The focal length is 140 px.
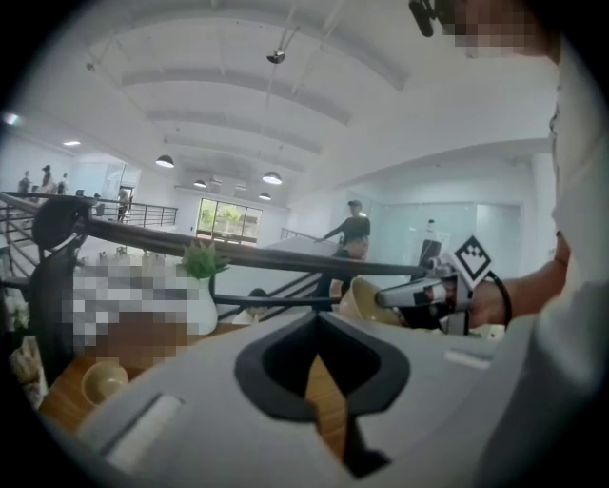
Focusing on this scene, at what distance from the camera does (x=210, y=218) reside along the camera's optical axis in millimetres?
5826

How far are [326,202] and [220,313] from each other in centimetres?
347.4

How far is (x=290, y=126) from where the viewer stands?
10.690ft

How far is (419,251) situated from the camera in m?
2.987

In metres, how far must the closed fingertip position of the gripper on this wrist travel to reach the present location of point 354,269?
0.694

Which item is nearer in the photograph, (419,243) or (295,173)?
(419,243)

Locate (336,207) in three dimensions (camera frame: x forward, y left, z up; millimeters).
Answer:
(3586, -593, 848)

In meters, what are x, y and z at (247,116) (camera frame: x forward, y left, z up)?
(2.921, 1.732, 3.289)

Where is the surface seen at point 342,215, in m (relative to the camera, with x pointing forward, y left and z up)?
(3.696, -0.759, 0.647)

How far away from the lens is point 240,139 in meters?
3.795

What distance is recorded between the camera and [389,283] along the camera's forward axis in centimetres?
360.9

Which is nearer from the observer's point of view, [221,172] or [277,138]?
[277,138]

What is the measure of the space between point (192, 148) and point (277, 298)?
6.435 metres

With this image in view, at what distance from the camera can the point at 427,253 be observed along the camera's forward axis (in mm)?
1186

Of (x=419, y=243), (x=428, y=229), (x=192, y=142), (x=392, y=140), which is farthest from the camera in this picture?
(x=192, y=142)

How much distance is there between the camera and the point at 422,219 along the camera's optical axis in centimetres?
302.8

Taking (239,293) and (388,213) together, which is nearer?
(239,293)

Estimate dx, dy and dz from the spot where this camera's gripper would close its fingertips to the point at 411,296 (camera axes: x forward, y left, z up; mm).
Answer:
(74, -140, -32)

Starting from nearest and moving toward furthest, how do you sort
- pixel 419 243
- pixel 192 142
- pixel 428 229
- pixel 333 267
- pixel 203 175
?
pixel 333 267 < pixel 428 229 < pixel 419 243 < pixel 192 142 < pixel 203 175

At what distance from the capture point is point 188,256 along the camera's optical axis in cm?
33.9

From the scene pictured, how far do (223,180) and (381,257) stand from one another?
7.030 metres

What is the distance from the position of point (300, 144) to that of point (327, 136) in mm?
900

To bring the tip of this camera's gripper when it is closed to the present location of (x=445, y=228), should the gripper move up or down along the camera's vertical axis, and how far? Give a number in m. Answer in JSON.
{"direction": "up", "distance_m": 0.320}

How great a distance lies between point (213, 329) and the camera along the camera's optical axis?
400 millimetres

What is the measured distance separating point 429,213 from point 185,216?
30.431 feet

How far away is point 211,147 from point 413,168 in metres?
6.006

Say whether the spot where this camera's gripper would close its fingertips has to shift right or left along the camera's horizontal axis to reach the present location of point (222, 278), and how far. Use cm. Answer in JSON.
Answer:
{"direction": "left", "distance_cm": 135.5}
